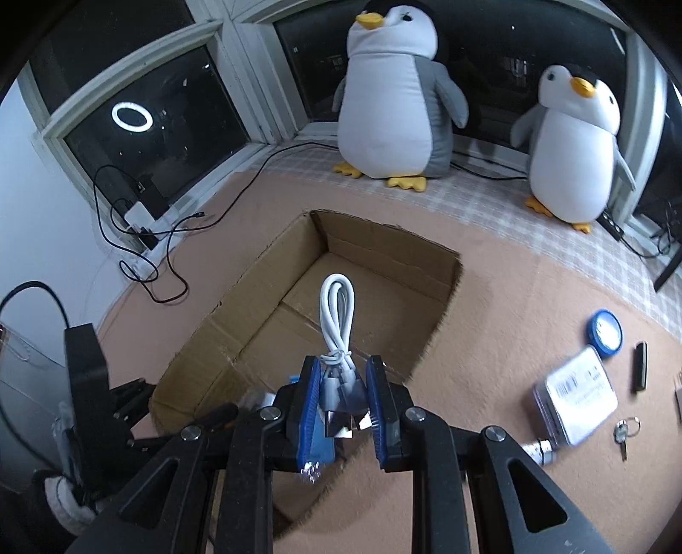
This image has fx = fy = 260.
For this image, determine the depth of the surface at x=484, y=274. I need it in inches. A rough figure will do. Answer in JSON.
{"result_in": 10}
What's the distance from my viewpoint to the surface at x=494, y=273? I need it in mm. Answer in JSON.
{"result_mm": 240}
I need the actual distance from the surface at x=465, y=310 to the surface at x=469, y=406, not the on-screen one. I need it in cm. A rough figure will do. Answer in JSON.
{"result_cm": 9}
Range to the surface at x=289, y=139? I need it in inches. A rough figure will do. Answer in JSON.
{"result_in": 22}
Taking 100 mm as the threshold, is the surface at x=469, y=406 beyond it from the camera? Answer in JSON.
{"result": true}
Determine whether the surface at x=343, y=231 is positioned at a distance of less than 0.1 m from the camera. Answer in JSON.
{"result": false}
